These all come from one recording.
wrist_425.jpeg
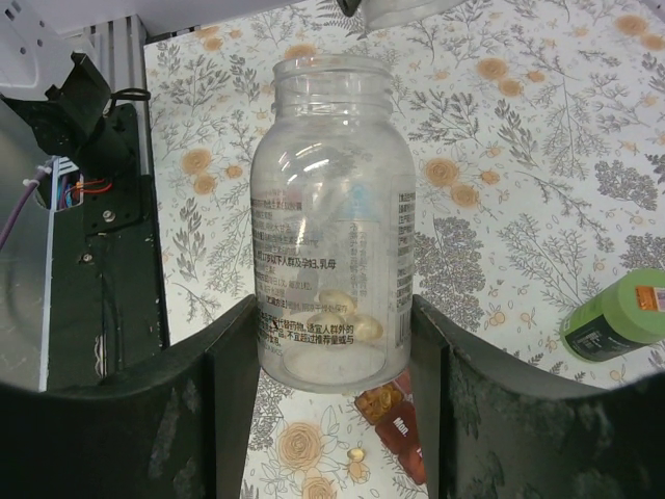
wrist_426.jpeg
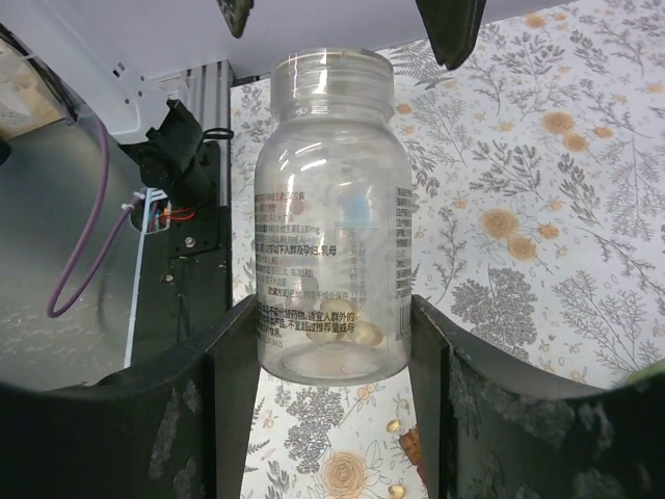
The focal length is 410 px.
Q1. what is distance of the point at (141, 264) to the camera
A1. about 54.9 centimetres

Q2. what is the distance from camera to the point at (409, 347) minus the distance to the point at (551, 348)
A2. about -28.0 centimetres

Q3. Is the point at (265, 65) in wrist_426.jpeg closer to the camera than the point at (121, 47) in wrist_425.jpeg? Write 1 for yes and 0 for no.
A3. 0

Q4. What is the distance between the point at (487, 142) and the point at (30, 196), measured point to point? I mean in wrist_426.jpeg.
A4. about 71.7 centimetres

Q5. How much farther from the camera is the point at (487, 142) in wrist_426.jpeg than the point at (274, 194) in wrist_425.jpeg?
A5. 43.8 centimetres

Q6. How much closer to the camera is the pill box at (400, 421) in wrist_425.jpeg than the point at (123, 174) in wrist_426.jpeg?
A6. 30.2 centimetres

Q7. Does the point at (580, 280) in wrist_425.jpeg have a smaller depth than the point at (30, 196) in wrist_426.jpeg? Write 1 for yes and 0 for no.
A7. 1

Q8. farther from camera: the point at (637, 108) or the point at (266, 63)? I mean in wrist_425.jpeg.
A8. the point at (266, 63)

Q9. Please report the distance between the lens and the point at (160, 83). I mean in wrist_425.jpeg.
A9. about 58.7 centimetres

